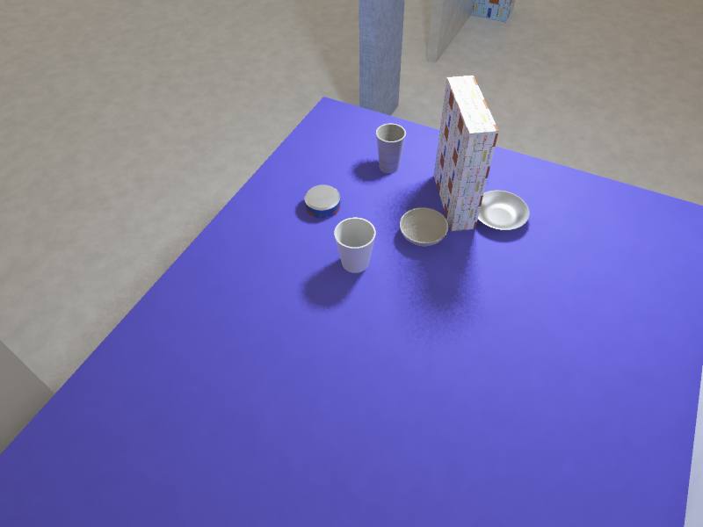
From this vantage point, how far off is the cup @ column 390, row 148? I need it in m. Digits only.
1.30
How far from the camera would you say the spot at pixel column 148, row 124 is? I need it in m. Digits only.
2.72
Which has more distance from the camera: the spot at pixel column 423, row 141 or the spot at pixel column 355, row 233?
spot at pixel column 423, row 141
